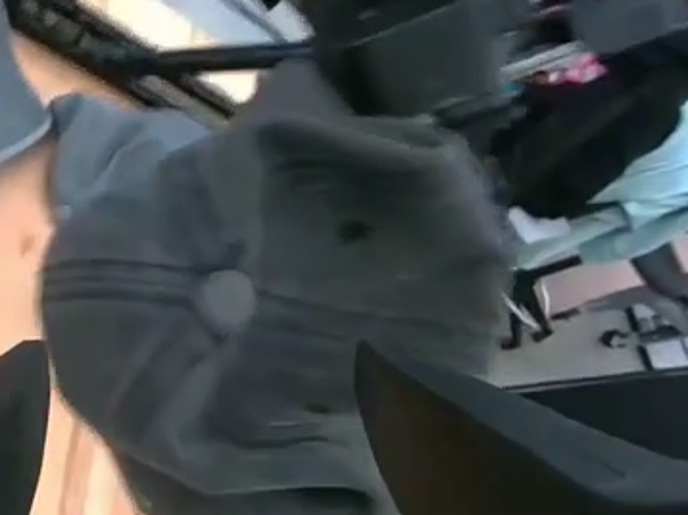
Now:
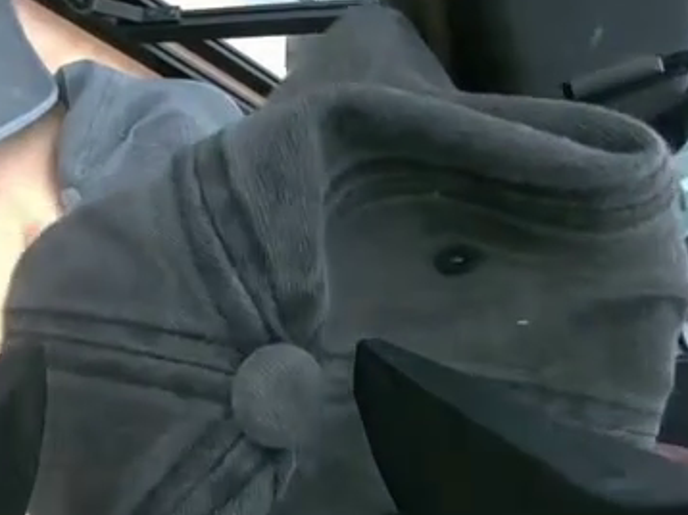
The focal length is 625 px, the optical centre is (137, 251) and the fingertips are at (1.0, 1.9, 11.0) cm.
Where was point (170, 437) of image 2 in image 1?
[154, 334]
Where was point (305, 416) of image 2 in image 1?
[241, 313]
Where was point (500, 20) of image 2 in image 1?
[374, 71]
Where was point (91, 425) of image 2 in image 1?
[102, 331]
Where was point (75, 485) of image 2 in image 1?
[95, 372]
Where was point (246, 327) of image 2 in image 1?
[205, 261]
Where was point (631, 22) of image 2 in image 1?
[450, 75]
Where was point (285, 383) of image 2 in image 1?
[228, 293]
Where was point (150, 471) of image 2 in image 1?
[142, 356]
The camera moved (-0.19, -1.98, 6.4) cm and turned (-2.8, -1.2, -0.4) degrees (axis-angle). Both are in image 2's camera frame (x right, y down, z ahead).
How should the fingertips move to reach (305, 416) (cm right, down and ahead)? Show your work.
In image 1: (241, 313)
Lens distortion: small
Corrected for the turn = (241, 313) rotated by (2.8, 1.2, 0.4) degrees = (254, 283)
Disparity in y = 283 - 416 = -133 px
Pixels from centre = 283 - 251 = 32 px
Depth = (focal length * move down - pixels from centre * move ahead) / disparity = (625 * (-1.98) - 32 * 6.4) / (-133) = (-1237.5 - 204.8) / (-133) = -1442.3 / (-133) = 10.8 cm
Right of the camera = (x - centre x) * depth / focal length = (305 - 137) * 10.8 / 625 = 2.9 cm
Down from the camera = (y - centre y) * depth / focal length = (416 - 251) * 10.8 / 625 = 2.9 cm
From the fingertips = (right, down, depth) - fingertips = (2.9, 2.9, 10.8) - (1.0, 1.9, 11.0) = (1.9, 1.0, -0.2) cm
Between the fingers? yes
